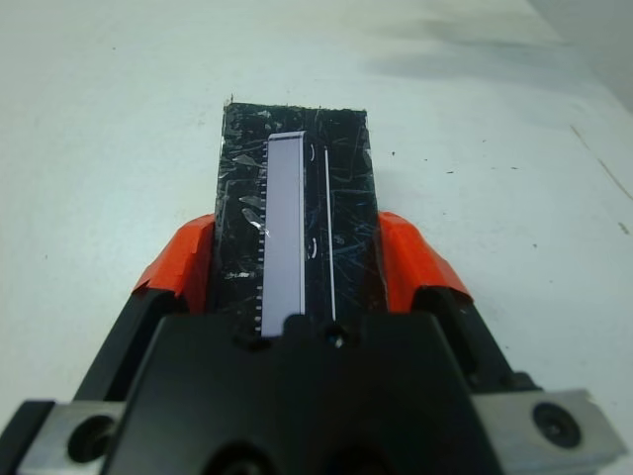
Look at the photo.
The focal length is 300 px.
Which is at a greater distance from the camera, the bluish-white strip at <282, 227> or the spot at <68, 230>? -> spot at <68, 230>
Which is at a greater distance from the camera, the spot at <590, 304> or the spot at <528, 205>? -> spot at <528, 205>
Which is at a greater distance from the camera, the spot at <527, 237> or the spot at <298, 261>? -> spot at <527, 237>
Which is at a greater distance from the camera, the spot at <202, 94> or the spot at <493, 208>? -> spot at <202, 94>
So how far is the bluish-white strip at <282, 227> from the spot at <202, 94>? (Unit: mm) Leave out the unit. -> 148
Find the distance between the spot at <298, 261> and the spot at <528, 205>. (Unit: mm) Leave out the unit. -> 127
